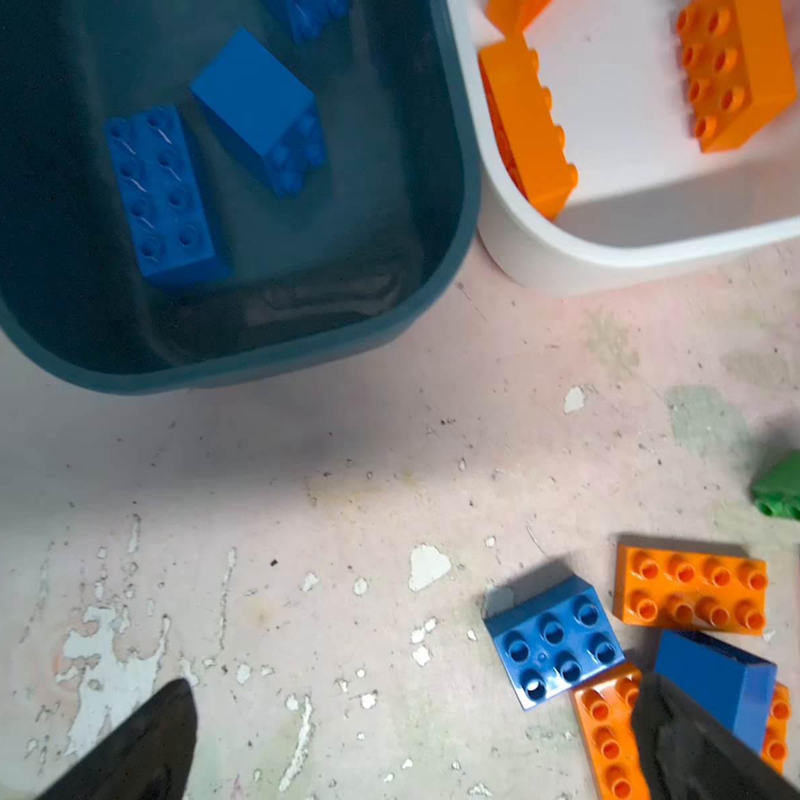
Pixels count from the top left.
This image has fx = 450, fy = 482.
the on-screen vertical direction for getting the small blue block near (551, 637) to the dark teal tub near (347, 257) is up
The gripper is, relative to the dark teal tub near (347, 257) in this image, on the right.
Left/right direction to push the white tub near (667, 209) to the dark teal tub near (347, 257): left.
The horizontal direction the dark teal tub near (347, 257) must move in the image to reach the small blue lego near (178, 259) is left.
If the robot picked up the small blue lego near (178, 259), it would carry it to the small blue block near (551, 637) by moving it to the right in the frame.
